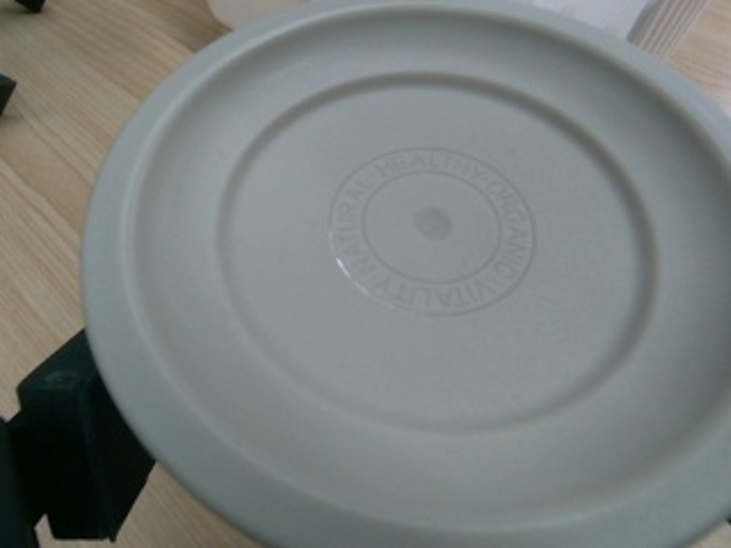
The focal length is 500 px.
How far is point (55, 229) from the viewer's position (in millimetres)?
197

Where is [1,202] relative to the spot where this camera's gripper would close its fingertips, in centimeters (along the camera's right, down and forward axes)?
(-16.0, -3.7, 9.2)

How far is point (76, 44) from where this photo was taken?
0.881 ft

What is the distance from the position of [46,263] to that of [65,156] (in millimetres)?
60

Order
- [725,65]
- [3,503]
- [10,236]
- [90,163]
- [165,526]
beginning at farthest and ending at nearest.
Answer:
[725,65] > [90,163] > [10,236] > [165,526] > [3,503]

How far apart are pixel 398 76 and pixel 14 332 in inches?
6.37

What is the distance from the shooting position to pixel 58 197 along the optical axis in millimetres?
206

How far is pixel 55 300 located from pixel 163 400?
147 mm

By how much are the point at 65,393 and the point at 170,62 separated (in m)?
0.244

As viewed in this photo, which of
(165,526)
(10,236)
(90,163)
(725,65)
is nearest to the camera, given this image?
(165,526)

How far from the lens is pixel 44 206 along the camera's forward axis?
203mm

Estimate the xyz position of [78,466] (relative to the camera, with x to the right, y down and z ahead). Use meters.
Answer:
(-0.039, 0.026, 0.066)

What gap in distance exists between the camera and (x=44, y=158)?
0.718 ft

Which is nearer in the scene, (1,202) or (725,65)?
(1,202)

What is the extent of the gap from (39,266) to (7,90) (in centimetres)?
9.5

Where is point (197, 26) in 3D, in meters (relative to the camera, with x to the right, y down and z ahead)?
(-0.096, -0.142, 0.282)

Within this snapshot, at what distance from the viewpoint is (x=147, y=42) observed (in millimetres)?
271

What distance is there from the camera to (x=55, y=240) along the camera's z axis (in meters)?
0.194

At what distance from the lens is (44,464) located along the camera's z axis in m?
0.066

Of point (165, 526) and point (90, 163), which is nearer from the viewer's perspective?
point (165, 526)

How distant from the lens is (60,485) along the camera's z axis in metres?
0.067

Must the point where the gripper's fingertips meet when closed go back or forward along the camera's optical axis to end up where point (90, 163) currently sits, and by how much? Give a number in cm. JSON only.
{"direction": "forward", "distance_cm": 10.6}

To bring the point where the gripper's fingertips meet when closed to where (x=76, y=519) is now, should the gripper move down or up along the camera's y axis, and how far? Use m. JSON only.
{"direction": "down", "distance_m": 0.028}

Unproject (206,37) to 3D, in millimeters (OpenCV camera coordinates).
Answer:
(-89, -132, 275)

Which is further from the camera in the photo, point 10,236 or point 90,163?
point 90,163

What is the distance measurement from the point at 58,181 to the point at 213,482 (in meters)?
0.204

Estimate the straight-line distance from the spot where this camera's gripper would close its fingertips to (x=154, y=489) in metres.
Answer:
0.095
